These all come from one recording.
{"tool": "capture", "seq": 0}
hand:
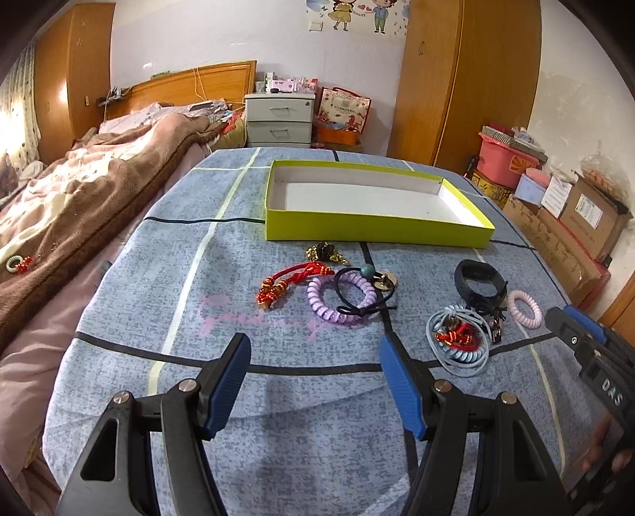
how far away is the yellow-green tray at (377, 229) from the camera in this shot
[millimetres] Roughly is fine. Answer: roughly 232mm
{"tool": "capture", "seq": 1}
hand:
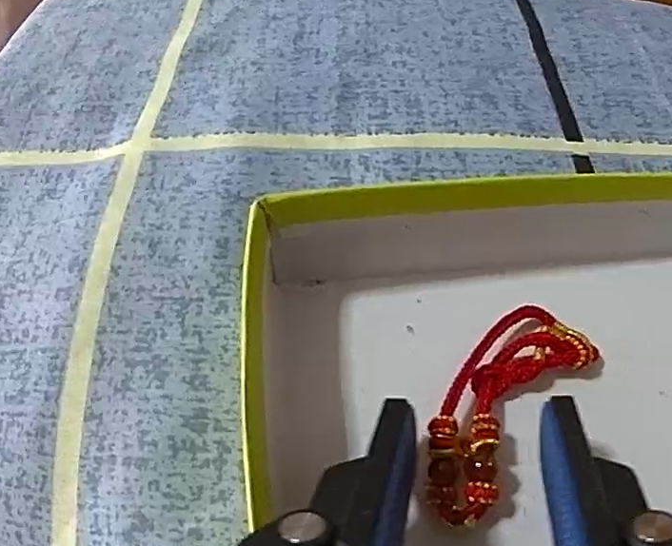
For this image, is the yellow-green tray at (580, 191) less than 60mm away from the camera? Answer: no
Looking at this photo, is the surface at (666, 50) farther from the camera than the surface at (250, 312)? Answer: yes
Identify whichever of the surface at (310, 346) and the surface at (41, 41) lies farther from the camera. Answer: the surface at (41, 41)
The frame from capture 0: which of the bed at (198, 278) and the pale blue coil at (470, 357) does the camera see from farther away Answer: the bed
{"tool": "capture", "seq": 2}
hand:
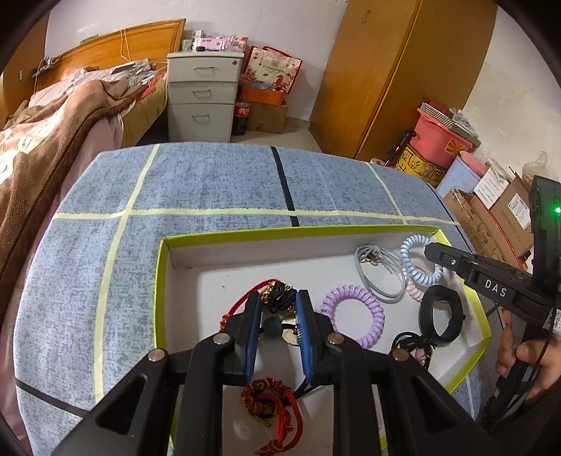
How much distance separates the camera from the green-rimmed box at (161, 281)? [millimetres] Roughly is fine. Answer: roughly 108mm
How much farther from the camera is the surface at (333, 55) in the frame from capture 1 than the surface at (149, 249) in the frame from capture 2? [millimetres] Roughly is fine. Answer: 77mm
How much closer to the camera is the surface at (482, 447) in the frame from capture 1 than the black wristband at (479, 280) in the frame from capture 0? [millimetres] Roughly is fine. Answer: 95mm
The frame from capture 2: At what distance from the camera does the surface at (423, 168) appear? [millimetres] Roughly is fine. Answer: roughly 813mm
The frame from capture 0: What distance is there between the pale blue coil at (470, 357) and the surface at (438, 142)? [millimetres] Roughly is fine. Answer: roughly 1169mm
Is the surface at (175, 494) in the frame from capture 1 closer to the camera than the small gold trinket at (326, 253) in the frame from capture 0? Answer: yes
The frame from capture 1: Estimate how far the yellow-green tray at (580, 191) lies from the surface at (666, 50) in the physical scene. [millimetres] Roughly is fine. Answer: roughly 152mm
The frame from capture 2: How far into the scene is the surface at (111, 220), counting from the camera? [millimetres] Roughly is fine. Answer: roughly 151mm
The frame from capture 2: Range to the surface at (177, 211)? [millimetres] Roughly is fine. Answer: roughly 174mm
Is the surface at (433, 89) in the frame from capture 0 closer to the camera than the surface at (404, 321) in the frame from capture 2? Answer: no
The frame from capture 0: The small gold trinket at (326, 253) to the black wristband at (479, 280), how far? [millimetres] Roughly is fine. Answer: roughly 171mm
